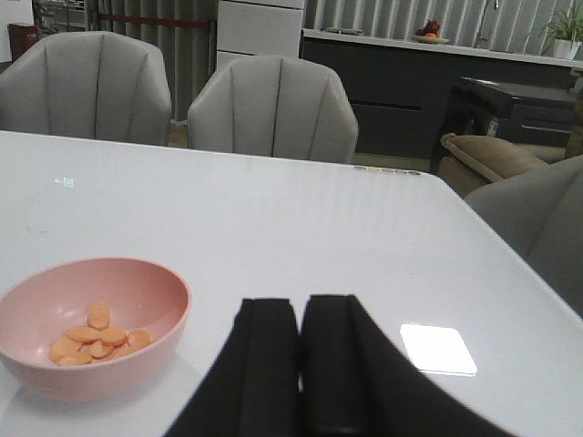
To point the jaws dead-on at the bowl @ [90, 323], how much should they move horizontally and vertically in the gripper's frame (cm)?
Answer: left: 17.0 centimetres and down: 15.2 centimetres
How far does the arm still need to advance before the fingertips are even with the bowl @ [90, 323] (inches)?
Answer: roughly 8.7 inches
